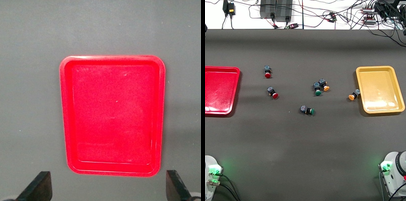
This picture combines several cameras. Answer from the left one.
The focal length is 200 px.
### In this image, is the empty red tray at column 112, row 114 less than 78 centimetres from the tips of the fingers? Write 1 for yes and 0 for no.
1

